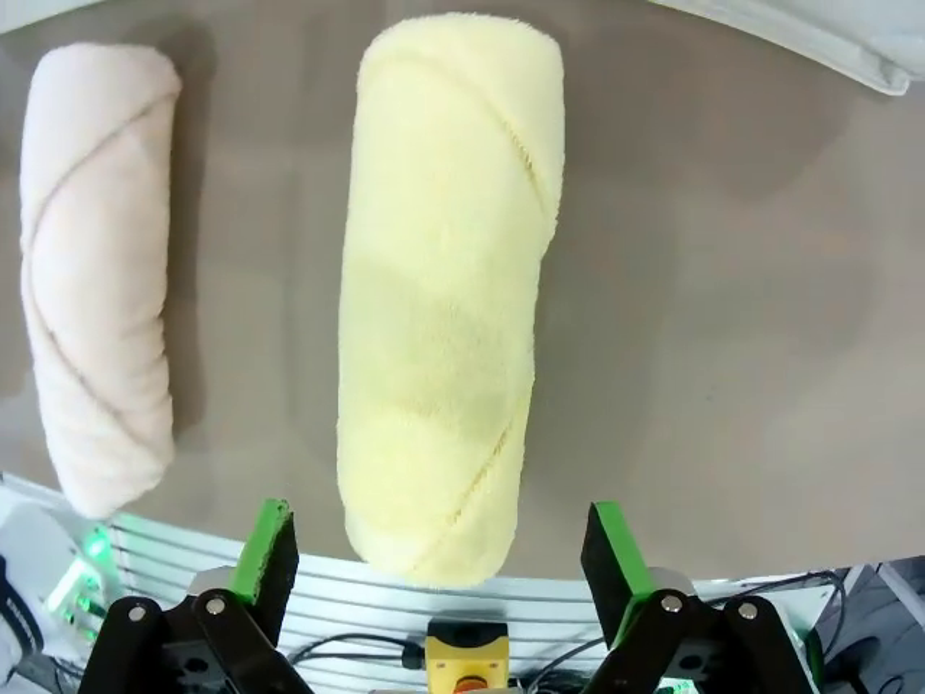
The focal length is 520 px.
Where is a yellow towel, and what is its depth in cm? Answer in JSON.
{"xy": [460, 112], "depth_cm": 13.3}
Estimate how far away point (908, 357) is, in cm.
21.9
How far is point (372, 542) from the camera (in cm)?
18.9
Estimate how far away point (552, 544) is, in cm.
26.4
